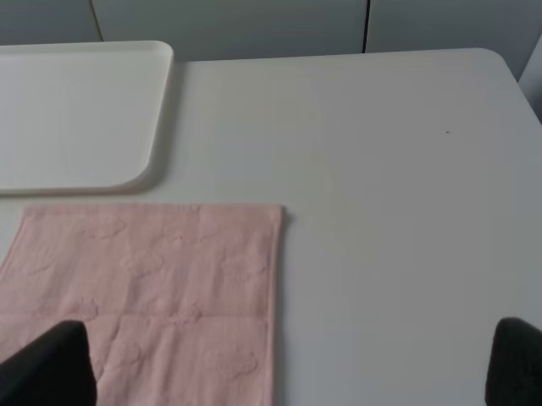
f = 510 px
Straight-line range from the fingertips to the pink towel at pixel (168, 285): 313 mm.
